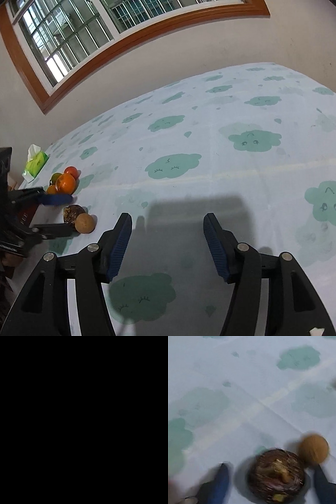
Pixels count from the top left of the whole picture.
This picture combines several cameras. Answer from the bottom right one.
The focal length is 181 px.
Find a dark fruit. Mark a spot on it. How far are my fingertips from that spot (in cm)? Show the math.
Where the fingertips would meet: at (270, 467), depth ≈ 13.1 cm
Dark fruit: at (276, 480), depth ≈ 10.4 cm
Ahead = object depth - fingertip depth = 10.4 - 13.1 = -2.7 cm
Right of the fingertips ≈ 0.4 cm
Down from the fingertips ≈ 0.1 cm
Distance = sqrt(ahead^2 + right^2 + down^2) = sqrt((-2.7)^2 + 0.4^2 + 0.1^2) = 2.7 cm
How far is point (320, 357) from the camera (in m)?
0.217
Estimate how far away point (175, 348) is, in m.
0.201
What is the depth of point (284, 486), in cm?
10.4
